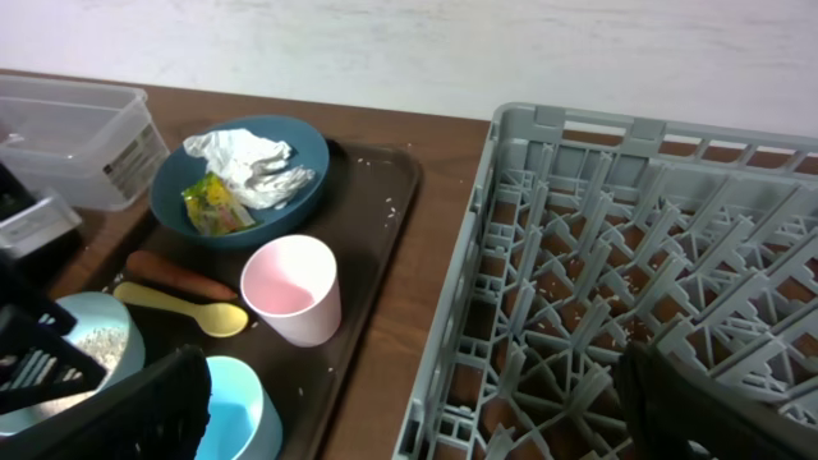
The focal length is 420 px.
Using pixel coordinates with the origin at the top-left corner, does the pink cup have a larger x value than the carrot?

Yes.

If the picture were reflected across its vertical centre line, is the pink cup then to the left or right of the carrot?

Left.

